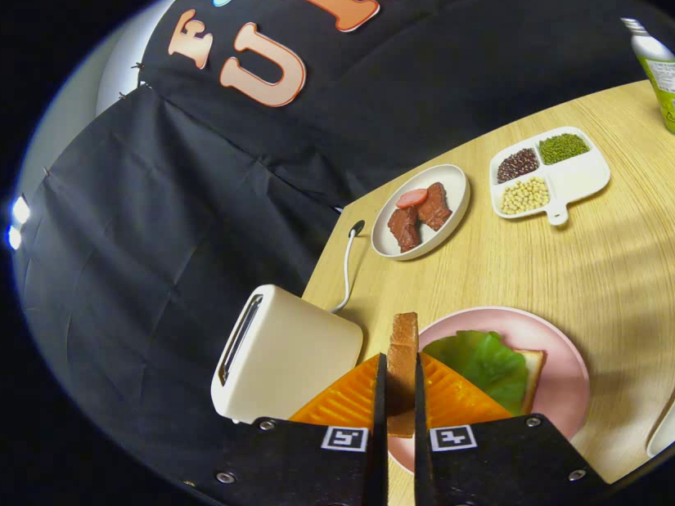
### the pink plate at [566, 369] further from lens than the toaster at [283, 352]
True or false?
False.

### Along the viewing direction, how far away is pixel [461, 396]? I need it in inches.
That's 3.4 inches.

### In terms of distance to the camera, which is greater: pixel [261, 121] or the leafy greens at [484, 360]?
Pixel [261, 121] is deeper.

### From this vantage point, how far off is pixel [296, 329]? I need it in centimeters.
Roughly 30.6 centimeters from the viewpoint.

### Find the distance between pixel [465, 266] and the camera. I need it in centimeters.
About 30.0 centimeters from the camera.

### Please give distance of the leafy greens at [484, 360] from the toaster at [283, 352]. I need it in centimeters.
Somewhere around 21.6 centimeters.

